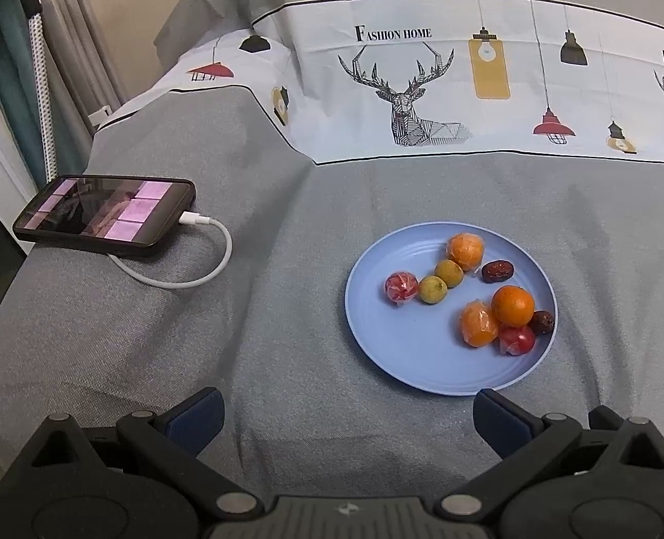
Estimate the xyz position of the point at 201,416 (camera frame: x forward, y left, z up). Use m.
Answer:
(0.113, 0.043, -0.047)

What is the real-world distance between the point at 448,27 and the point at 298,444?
0.64 meters

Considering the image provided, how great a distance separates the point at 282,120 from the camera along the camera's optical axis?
19.92 inches

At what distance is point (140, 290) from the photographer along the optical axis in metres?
0.23

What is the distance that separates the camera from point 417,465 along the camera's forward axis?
0.832ft

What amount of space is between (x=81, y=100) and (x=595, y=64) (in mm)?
1043

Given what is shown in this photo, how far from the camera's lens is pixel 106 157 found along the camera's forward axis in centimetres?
33.9

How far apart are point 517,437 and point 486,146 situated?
536 millimetres

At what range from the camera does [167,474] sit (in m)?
0.06

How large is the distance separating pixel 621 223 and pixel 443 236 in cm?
25.7

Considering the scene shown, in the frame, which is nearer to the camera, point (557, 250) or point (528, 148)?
point (557, 250)

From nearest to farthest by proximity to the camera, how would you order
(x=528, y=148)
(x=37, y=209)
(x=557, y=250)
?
(x=37, y=209) < (x=557, y=250) < (x=528, y=148)

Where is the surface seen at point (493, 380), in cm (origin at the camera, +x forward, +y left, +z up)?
(29.0, -13.5, -9.2)

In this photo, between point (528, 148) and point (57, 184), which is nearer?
point (57, 184)

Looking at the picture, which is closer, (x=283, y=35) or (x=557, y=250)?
(x=557, y=250)

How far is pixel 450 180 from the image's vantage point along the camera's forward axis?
1.614 feet

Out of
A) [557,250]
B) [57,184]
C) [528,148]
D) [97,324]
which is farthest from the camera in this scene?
[528,148]

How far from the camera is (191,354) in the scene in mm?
242

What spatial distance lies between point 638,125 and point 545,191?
1.076ft

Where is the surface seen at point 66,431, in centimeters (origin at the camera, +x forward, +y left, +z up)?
(7.3, 6.8, -3.9)

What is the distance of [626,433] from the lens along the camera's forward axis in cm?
6.8

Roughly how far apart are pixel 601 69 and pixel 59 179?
81.3cm

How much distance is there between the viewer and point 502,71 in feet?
1.76
